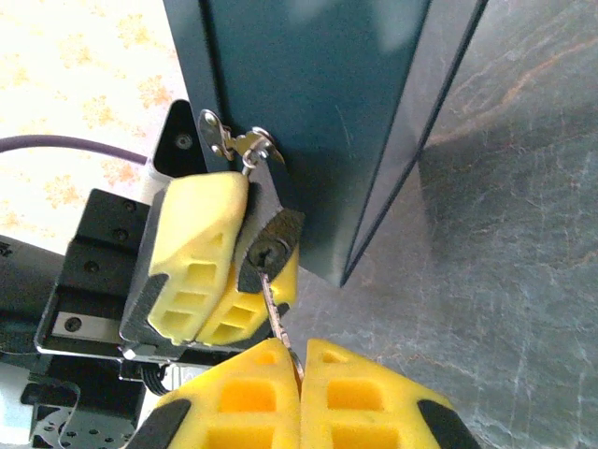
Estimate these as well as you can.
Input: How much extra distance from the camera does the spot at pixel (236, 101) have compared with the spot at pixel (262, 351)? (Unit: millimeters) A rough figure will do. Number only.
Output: 42
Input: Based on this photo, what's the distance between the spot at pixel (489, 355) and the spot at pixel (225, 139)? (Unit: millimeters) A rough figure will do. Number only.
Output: 139
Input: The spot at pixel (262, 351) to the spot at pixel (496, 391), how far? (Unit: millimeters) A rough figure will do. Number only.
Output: 113
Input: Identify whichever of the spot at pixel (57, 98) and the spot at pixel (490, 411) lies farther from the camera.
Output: spot at pixel (57, 98)
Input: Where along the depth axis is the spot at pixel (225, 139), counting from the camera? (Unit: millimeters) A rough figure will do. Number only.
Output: 139
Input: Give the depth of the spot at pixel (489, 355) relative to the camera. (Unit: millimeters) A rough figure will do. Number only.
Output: 152
